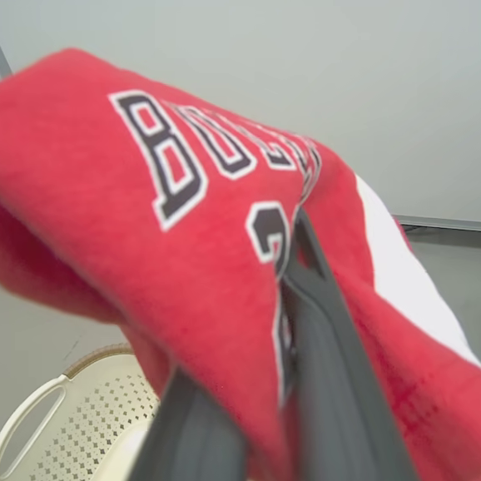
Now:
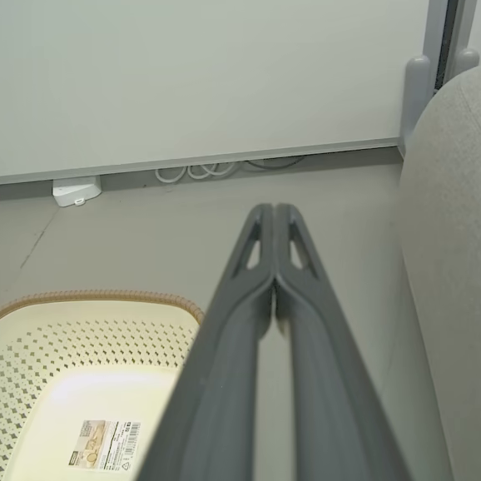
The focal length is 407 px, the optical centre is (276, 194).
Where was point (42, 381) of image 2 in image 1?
[120, 427]
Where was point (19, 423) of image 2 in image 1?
[91, 468]
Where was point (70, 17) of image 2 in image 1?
[213, 56]
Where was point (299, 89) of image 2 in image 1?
[437, 159]
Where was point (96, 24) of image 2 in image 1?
[238, 66]
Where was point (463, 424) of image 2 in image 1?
out of view
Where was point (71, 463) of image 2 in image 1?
out of view
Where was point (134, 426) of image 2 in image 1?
out of view
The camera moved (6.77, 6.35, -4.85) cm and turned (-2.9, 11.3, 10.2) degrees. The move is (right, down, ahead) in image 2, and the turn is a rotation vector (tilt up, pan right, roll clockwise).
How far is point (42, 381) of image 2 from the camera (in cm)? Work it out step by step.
Match in image 1: (120, 427)
Lens distortion: small
With the camera's turn undone = (120, 427) rotated by (2.9, -11.3, -10.2) degrees = (73, 452)
Disparity in y = 452 - 381 = 71 px
Pixels from centre = 452 - 194 = 258 px
Depth = (focal length × move down - pixels from centre × move ahead) / disparity = (407 × 6.35 - 258 × (-4.85)) / 71 = (2584.45 - (-1251.3)) / 71 = 3835.75 / 71 = 54.0 cm
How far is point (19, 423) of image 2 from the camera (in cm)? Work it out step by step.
Match in image 1: (91, 468)
Lens distortion: too large to triangulate
Estimated depth ≈ 50.0 cm
